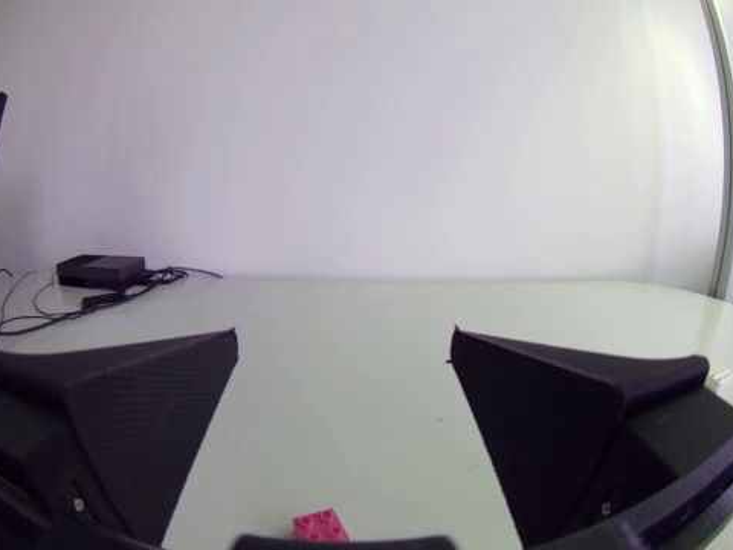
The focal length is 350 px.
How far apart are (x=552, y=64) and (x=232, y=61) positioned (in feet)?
2.604

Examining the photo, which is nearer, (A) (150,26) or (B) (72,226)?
(A) (150,26)

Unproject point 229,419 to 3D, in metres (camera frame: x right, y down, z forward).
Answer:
(-0.143, 0.157, 0.329)

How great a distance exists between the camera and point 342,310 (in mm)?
639

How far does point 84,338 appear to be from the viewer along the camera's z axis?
0.427 metres

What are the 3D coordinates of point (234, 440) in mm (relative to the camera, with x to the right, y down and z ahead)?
(-127, 167, 299)

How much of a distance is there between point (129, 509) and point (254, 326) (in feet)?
1.732

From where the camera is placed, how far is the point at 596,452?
0.047 metres

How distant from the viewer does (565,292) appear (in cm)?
74.5

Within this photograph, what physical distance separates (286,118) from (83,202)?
646mm

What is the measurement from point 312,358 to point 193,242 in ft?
1.659

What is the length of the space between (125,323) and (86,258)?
37.1 cm

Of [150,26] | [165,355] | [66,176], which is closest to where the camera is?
[165,355]

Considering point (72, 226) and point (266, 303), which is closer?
point (266, 303)

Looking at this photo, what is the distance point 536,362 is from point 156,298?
73.8cm

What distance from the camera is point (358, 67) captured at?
674mm

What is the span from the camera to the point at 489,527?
0.686 feet

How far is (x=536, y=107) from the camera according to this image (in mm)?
709

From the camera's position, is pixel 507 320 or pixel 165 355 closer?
pixel 165 355

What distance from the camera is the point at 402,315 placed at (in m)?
0.625

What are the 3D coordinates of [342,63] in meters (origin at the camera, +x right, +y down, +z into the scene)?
(-0.046, -0.469, 0.669)

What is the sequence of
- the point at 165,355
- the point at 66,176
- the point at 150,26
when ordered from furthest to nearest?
1. the point at 66,176
2. the point at 150,26
3. the point at 165,355

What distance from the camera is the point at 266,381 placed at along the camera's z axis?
40.9 centimetres
